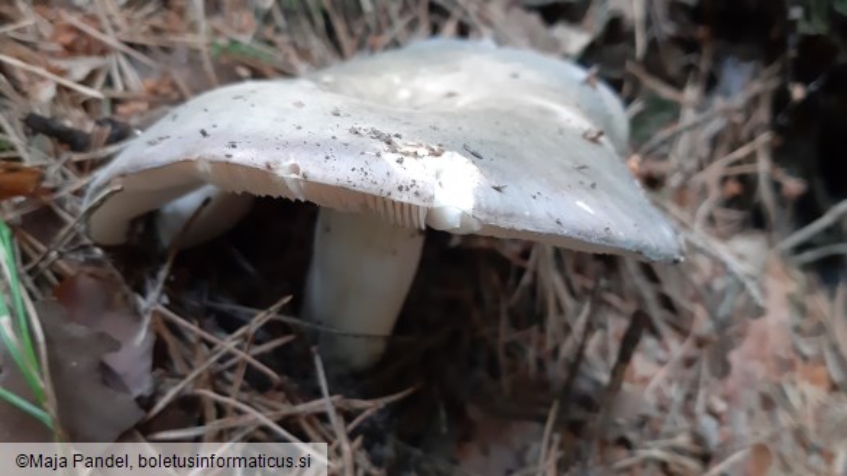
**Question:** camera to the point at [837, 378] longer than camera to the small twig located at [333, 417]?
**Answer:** yes

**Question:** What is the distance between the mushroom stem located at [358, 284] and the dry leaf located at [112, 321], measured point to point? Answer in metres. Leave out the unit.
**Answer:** 0.047

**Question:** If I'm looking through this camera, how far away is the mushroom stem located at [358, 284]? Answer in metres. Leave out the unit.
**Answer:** 0.222

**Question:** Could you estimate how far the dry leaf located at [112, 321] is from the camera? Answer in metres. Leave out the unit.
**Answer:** 0.202

